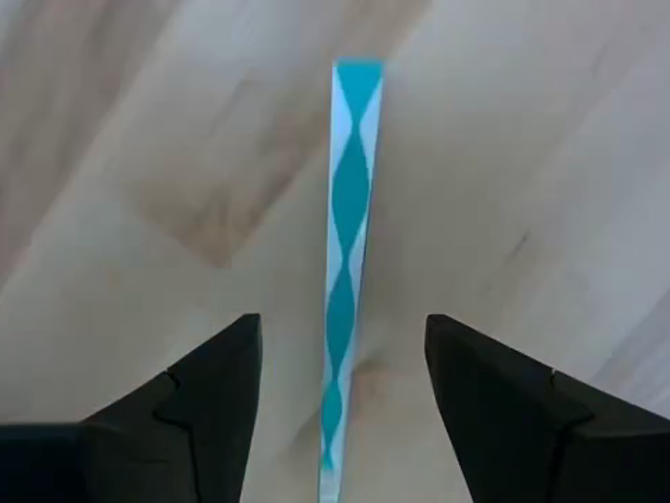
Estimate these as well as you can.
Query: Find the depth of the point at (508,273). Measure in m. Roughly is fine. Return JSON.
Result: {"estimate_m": 0.12}
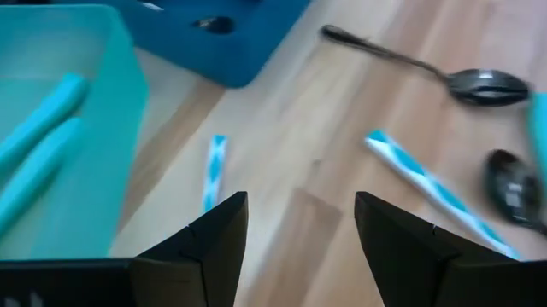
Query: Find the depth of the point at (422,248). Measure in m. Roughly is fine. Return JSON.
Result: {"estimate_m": 0.06}
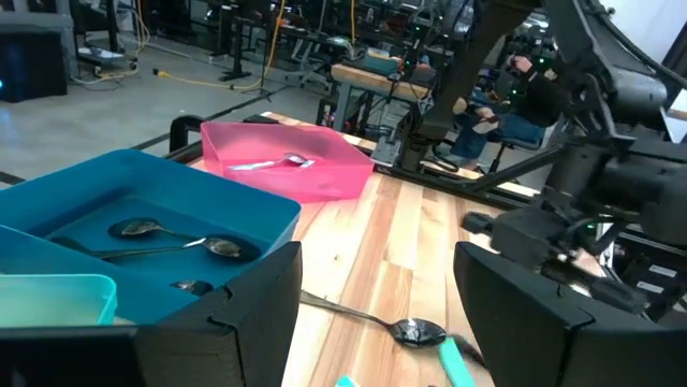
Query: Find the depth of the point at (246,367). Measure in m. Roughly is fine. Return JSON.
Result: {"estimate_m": 0.06}
